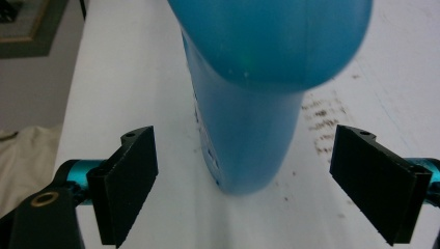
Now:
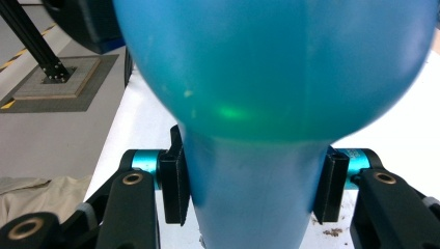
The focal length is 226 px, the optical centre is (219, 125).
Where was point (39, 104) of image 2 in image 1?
out of view
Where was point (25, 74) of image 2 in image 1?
out of view
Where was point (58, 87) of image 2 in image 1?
[6, 28]
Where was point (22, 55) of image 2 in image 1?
out of view
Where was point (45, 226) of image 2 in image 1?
on the gripper
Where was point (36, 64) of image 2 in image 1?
out of view
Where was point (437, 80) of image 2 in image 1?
out of view
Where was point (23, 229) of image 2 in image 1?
on the gripper
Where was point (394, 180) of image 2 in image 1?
on the gripper
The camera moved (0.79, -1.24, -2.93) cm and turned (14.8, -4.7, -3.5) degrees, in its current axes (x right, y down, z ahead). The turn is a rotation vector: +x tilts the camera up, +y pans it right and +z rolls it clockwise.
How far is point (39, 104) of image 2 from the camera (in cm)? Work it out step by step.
Match in image 1: out of view, so can't triangulate
Depth ≈ 153.3 cm
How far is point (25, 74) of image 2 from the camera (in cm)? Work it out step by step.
Match in image 1: out of view, so can't triangulate
Depth ≈ 179.6 cm
